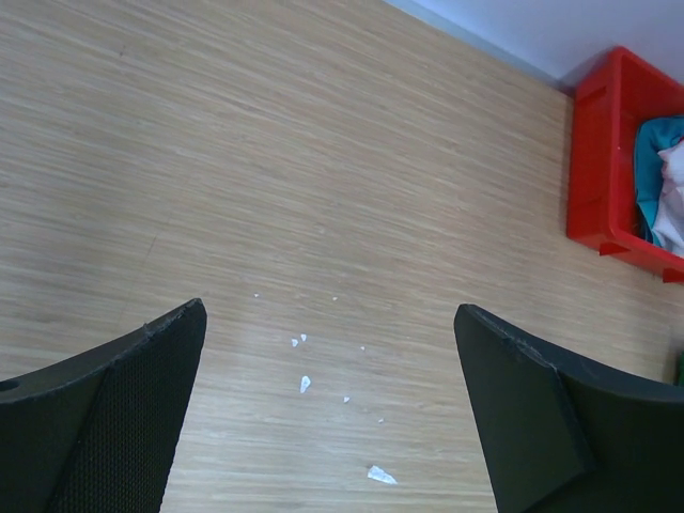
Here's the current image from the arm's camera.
Has point column 226, row 397 got more than 8 inches of space between it and the camera? (Y/N) Y
Please report the distance between the lens and point column 285, row 494. Measure in inches. 15.1 inches
How far is point column 487, row 374 from me, looking through this camera? Measure in inches. 4.7 inches
How far off is point column 580, row 310 from whoever took this picture? Measure in inches. 22.7 inches
Which has the larger depth value, point column 385, row 202 or point column 296, row 330? Point column 385, row 202
Find the distance between point column 73, row 445 and the camera. Measure in inches. 2.9 inches
What's the distance between point column 385, row 202 and point column 226, row 397? Measure in inches. 10.4 inches
